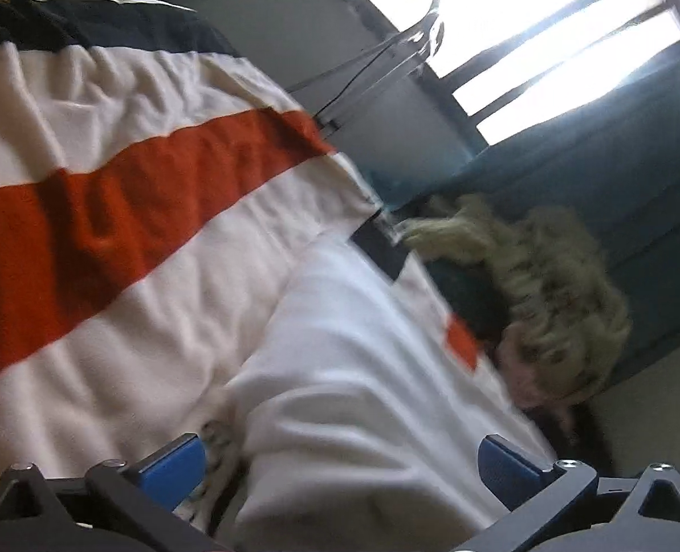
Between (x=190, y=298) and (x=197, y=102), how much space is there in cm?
25.2

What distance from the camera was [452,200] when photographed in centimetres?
157.8

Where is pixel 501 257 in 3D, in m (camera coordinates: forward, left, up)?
(1.442, -0.571, 0.078)

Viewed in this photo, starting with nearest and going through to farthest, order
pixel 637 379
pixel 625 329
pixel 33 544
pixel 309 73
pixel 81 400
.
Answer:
pixel 33 544, pixel 81 400, pixel 625 329, pixel 309 73, pixel 637 379

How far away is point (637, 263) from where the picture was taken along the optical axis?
5.357ft

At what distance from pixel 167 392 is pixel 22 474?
0.381 ft

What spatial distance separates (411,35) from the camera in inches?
50.04

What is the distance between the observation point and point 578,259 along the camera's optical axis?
4.645 ft

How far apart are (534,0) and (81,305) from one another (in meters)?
2.028

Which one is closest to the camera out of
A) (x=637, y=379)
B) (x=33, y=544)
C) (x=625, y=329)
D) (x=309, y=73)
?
(x=33, y=544)

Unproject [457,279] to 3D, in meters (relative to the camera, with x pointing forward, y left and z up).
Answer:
(1.324, -0.372, -0.006)

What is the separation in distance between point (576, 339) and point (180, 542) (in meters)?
1.570

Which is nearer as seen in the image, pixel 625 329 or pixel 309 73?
pixel 625 329

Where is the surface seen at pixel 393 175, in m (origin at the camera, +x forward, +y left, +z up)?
(1.645, -0.206, 0.401)

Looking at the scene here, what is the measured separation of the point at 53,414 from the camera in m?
0.135

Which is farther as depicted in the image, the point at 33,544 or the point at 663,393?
the point at 663,393

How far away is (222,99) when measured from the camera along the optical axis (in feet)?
1.445

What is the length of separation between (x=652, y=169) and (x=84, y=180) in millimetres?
1993

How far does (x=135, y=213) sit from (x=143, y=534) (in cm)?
22.0

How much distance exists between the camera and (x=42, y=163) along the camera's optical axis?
0.193 m

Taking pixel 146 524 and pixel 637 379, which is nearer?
pixel 146 524

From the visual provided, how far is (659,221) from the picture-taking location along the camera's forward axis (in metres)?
1.534

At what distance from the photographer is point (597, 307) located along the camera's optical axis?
135.5cm
